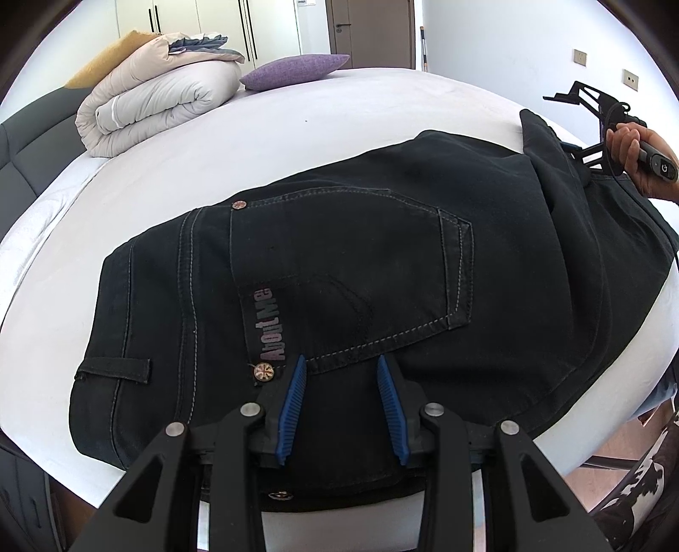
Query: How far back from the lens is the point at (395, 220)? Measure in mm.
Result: 141 mm
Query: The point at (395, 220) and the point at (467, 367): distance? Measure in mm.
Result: 87 mm
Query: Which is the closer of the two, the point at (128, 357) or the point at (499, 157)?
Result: the point at (128, 357)
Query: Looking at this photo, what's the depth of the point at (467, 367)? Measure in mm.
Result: 108 mm
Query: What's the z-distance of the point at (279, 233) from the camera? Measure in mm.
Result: 142 mm
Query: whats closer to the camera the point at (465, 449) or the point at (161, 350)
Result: the point at (465, 449)
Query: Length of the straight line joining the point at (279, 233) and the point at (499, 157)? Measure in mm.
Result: 213 mm
